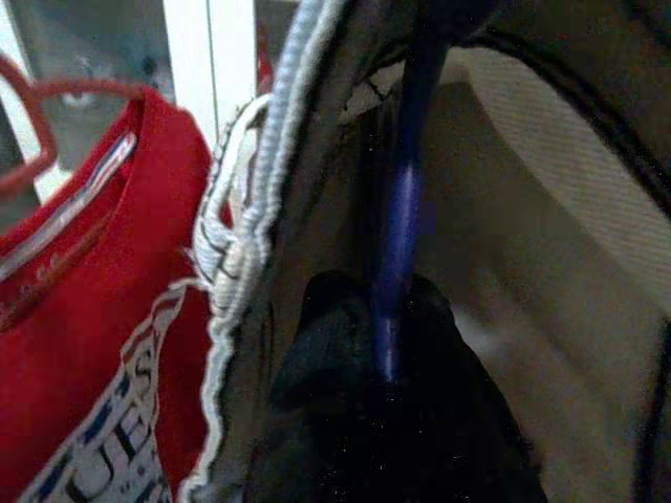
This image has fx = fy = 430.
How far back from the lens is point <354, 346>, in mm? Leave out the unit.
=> 65
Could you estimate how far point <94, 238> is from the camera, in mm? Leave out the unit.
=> 239
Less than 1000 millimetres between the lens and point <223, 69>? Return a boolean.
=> true
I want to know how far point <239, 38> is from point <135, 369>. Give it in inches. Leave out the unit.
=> 18.4
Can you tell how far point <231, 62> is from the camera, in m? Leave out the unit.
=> 0.590
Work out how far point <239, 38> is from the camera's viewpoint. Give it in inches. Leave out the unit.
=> 22.4
